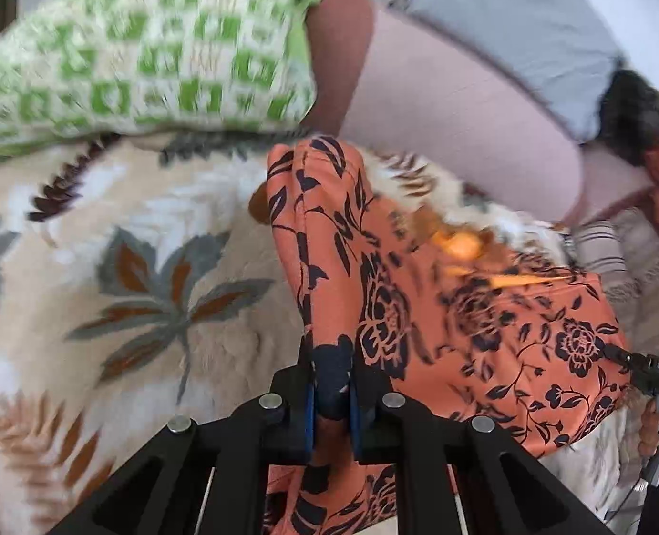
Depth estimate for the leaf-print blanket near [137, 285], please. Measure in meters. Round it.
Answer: 0.20 m.
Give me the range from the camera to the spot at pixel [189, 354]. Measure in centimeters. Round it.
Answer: 19 cm.
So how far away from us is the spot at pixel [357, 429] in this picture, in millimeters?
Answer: 69 mm.
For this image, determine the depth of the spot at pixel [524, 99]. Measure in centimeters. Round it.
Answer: 42 cm.
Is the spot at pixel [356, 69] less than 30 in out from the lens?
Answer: Yes.
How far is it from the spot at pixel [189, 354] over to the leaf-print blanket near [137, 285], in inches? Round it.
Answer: 3 in.
